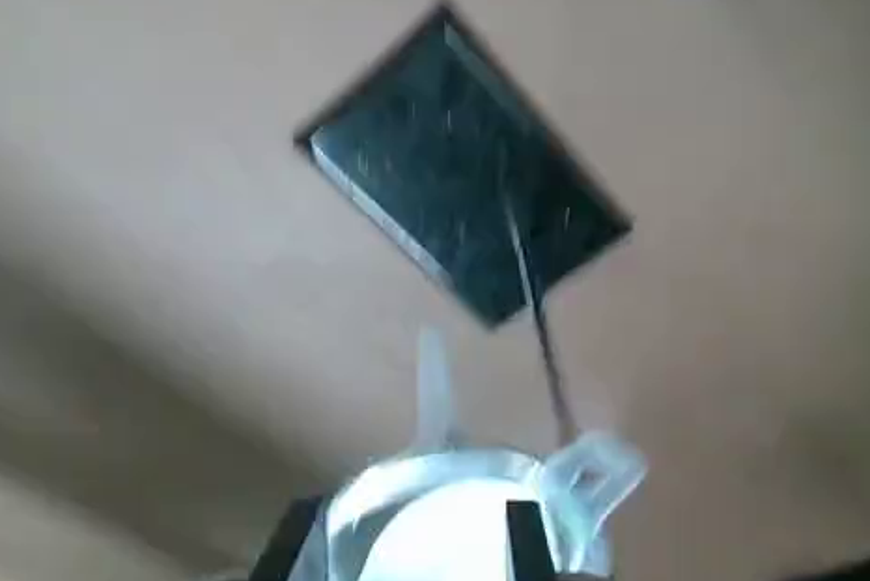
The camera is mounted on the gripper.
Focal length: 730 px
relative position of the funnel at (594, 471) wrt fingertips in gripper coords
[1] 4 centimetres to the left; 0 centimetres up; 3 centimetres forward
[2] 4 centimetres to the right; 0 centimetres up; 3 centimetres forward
[2] 4 centimetres to the right; 0 centimetres up; 3 centimetres forward

